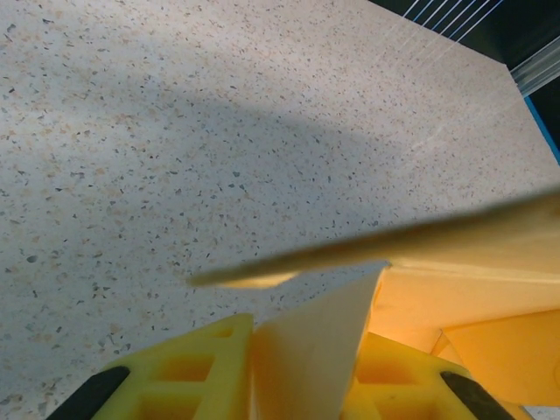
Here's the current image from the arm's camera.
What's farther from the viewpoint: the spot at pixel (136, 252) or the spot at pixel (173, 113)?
spot at pixel (173, 113)
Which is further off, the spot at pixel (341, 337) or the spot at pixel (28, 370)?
spot at pixel (28, 370)
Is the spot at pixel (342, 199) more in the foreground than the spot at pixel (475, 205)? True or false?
true
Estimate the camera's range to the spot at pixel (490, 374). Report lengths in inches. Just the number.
6.4
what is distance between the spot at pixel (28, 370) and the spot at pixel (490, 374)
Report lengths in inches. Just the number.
7.9
